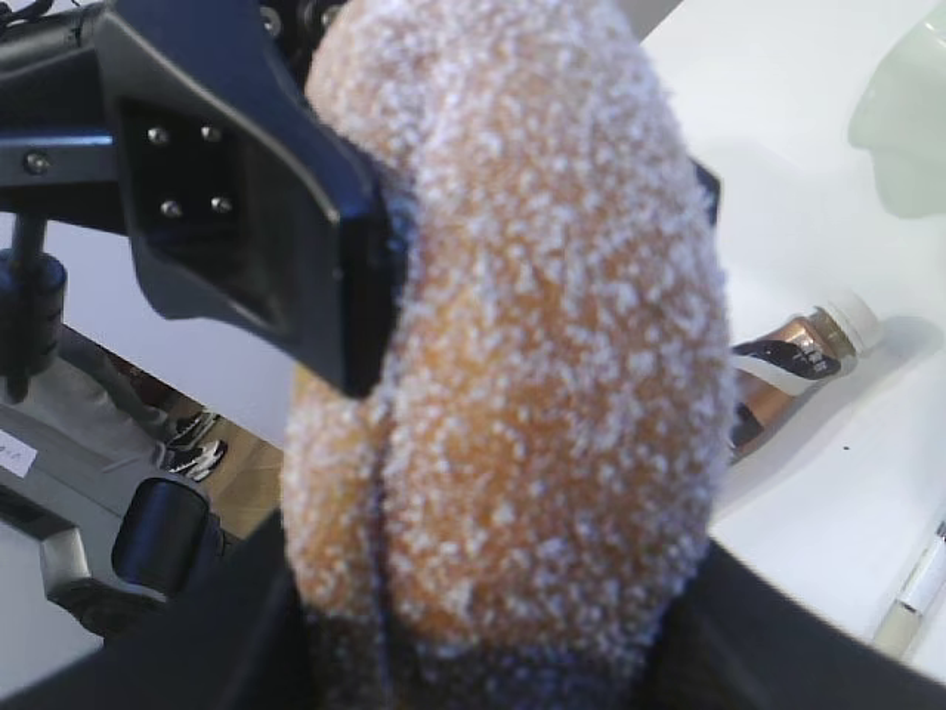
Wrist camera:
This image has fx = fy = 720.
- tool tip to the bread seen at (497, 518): 58 millimetres
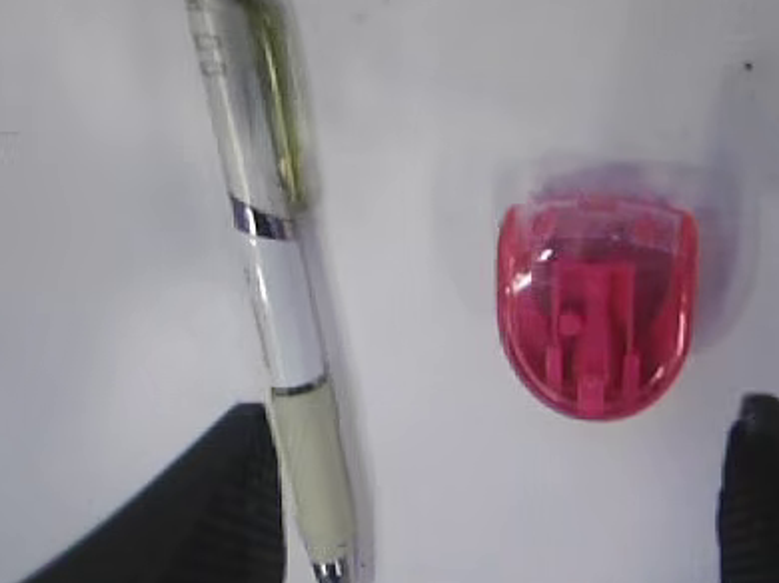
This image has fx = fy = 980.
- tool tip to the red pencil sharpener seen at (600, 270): 61 millimetres
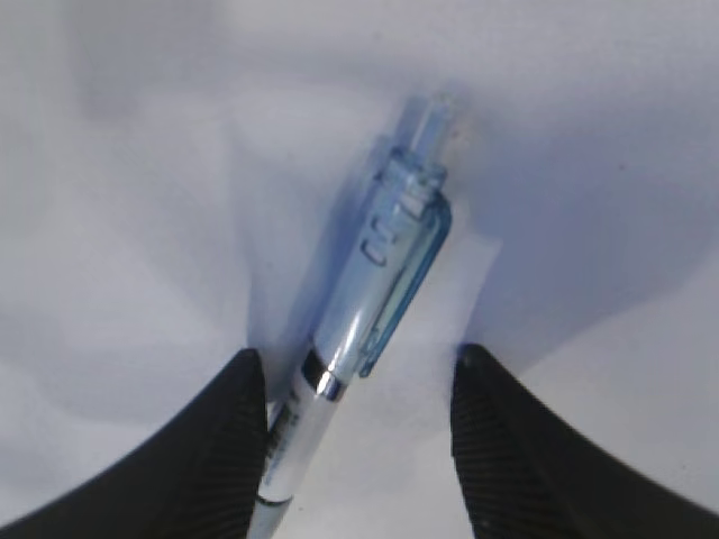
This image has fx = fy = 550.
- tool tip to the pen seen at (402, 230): 37 millimetres
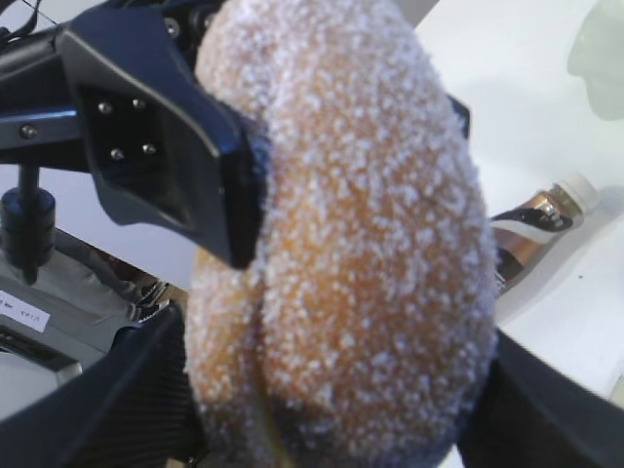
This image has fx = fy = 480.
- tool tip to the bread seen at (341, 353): 46 millimetres
